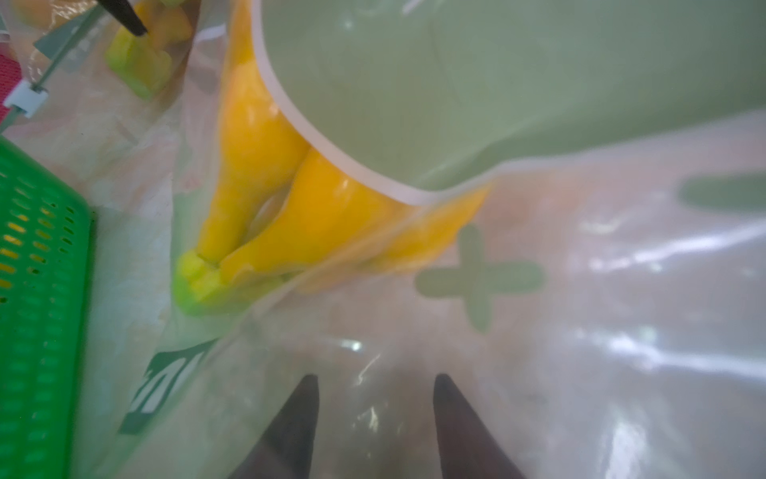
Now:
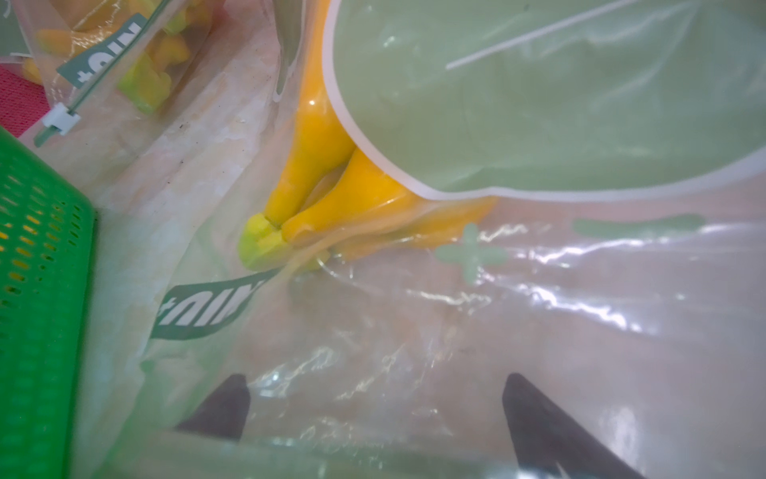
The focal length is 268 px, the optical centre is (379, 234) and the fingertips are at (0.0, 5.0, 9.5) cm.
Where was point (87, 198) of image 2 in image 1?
[83, 198]
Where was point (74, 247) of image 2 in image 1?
[67, 255]
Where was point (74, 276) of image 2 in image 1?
[67, 289]
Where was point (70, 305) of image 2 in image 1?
[63, 323]
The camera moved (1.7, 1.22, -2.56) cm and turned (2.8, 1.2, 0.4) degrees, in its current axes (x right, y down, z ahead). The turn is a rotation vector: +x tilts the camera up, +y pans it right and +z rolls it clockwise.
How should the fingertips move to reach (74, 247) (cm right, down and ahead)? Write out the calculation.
In image 1: (67, 255)
Lens distortion: small
Corrected for the turn = (67, 255) rotated by (-2.8, -1.2, -0.4) degrees = (52, 271)
Shift in y = 271 − 247 = 24 px
Pixels from centre = 271 − 234 = 37 px
Depth = (focal length × move down − pixels from centre × move ahead) / shift = (268 × 1.22 − 37 × (-2.56)) / 24 = (326.96 − (-94.72)) / 24 = 421.68 / 24 = 17.6 cm
Right of the camera = (x − centre x) × depth / focal length = (74 − 379) × 17.6 / 268 = -20.0 cm
Down from the camera = (y − centre y) × depth / focal length = (247 − 234) × 17.6 / 268 = 0.9 cm
Offset = (right, down, depth) − fingertips = (-20.0, 0.9, 17.6) − (0.0, 5.0, 9.5) = (-20.0, -4.1, 8.1) cm
Between the fingers? no
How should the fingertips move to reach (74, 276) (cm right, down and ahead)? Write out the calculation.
In image 1: (67, 289)
Lens distortion: small
Corrected for the turn = (67, 289) rotated by (-2.8, -1.2, -0.4) degrees = (50, 307)
Shift in y = 307 − 276 = 31 px
Pixels from centre = 307 − 234 = 73 px
Depth = (focal length × move down − pixels from centre × move ahead) / shift = (268 × 1.22 − 73 × (-2.56)) / 31 = (326.96 − (-186.88)) / 31 = 513.84 / 31 = 16.6 cm
Right of the camera ≈ -19.0 cm
Down from the camera ≈ 2.4 cm
Offset = (right, down, depth) − fingertips = (-19.0, 2.4, 16.6) − (0.0, 5.0, 9.5) = (-19.0, -2.6, 7.1) cm
Between the fingers? no
